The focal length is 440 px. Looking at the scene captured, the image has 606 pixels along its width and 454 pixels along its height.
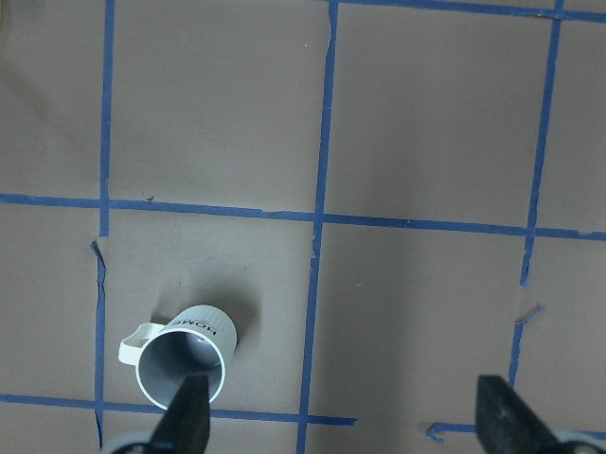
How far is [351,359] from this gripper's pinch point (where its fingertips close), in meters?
0.367

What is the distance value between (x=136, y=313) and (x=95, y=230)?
10.6 centimetres

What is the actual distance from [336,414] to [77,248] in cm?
35.6

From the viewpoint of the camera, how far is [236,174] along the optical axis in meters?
0.491

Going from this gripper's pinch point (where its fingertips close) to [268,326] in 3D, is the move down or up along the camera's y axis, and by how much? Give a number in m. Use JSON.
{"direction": "down", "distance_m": 0.056}

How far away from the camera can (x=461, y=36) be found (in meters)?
0.478

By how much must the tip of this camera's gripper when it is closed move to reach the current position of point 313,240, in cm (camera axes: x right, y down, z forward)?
(-0.3, -4.4, 33.8)

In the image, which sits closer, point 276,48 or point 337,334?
point 276,48

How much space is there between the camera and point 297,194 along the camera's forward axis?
0.494 meters

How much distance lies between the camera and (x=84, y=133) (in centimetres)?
48.6

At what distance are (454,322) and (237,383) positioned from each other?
0.262 meters

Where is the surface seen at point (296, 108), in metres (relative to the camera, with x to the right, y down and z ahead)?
(-0.010, -0.133, 0.484)

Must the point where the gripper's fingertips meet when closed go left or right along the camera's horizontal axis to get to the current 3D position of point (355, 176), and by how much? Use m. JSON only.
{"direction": "right", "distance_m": 0.044}

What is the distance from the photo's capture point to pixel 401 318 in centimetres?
50.7

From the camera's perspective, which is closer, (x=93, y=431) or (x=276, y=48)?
(x=276, y=48)

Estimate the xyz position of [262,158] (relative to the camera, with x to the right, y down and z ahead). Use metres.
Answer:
(-0.048, -0.079, 0.490)

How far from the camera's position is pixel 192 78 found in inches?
18.92

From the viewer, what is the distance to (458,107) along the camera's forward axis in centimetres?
48.5

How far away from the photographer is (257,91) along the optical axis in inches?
18.99

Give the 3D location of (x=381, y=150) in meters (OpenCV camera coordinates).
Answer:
(0.084, -0.087, 0.489)

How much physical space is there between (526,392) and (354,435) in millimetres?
209

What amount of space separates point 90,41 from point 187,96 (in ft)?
0.393

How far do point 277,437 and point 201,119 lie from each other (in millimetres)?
380

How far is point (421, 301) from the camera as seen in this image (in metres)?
0.505
